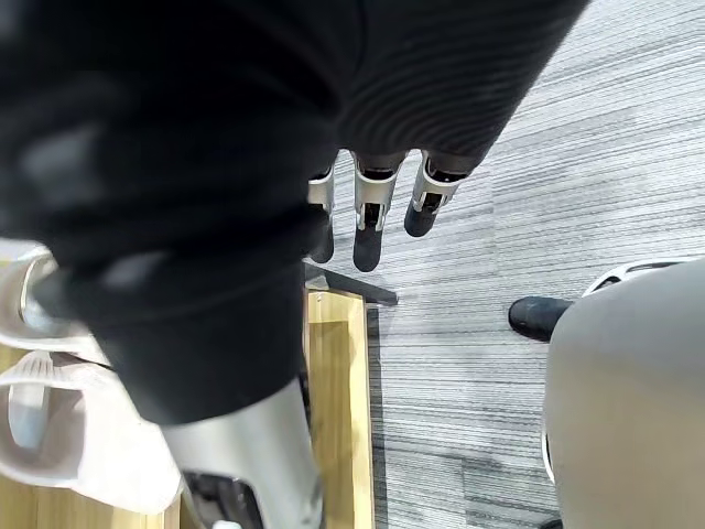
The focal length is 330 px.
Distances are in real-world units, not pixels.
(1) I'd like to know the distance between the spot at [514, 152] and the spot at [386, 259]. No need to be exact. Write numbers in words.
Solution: twenty-eight centimetres
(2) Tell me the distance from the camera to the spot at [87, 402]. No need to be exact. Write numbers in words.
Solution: twenty-four centimetres
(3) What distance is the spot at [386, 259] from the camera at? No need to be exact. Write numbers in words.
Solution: sixty-four centimetres
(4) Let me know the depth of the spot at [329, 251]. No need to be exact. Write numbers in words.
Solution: nineteen centimetres
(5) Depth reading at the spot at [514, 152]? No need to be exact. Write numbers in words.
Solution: fifty-five centimetres
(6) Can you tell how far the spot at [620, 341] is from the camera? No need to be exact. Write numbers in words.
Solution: twelve centimetres
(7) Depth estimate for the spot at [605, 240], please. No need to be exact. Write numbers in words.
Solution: forty-seven centimetres
